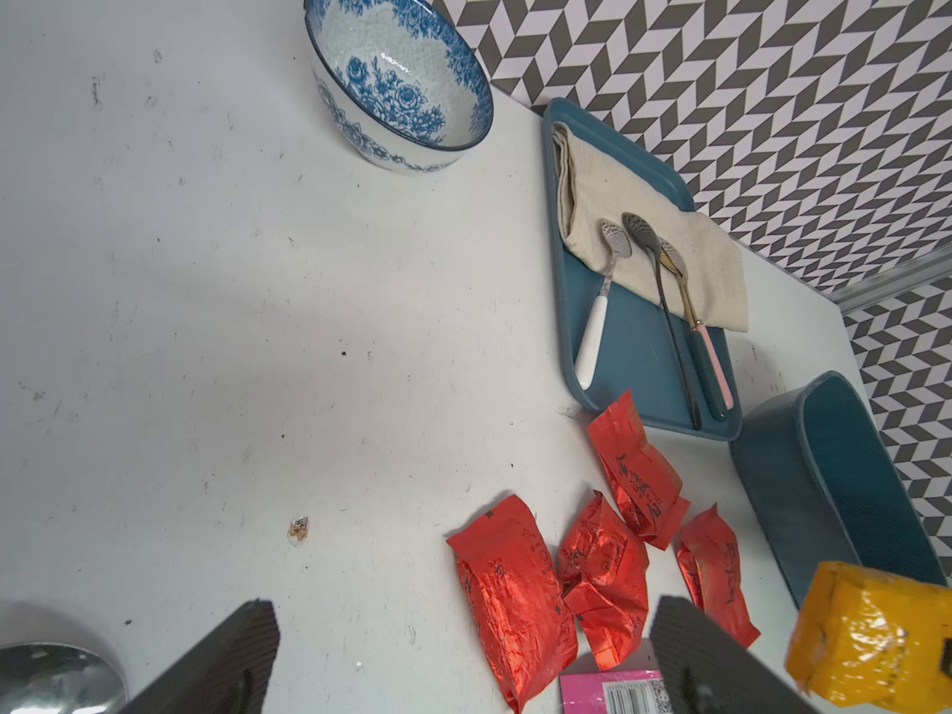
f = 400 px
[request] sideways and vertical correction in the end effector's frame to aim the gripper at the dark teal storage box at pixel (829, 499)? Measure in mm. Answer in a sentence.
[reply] Move the gripper 332 mm to the right and 151 mm down.
